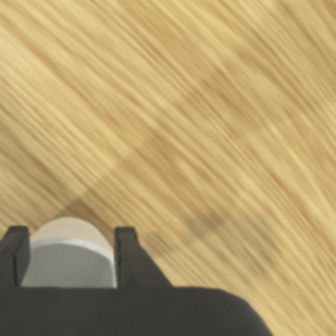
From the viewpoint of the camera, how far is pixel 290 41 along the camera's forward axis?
0.850ft

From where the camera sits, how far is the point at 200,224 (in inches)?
10.24

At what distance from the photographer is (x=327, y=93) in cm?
27.0

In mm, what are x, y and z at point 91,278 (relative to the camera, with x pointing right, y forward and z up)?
(-50, 244, -74)

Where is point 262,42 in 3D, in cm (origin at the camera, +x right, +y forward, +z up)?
(6.8, 25.4, 8.7)

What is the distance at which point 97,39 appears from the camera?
23.1 centimetres

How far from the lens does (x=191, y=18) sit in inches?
9.53

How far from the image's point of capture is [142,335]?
56 mm

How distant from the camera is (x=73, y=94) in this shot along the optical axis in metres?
0.232

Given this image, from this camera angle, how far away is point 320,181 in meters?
0.277

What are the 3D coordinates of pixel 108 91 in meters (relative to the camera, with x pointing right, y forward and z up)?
(-0.037, 0.236, 0.048)

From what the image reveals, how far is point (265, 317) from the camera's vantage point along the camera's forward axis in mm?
282
